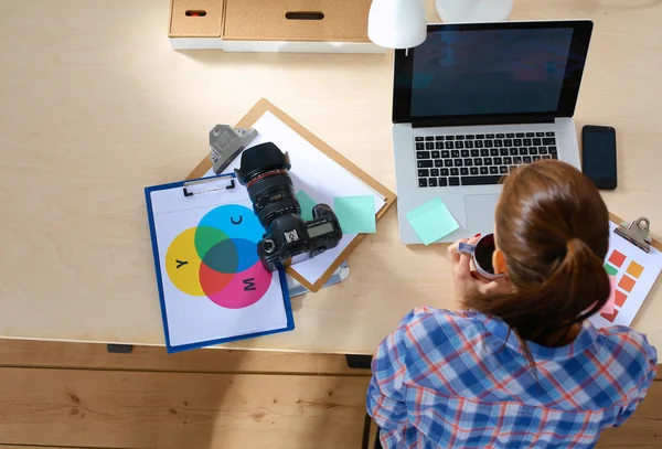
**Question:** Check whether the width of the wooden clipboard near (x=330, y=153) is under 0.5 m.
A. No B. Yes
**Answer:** B.

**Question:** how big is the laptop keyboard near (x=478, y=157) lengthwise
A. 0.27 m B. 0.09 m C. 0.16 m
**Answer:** A.

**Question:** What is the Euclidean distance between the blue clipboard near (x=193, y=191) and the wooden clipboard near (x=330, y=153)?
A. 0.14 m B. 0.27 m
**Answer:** B.

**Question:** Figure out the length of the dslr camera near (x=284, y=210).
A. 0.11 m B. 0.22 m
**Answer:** B.

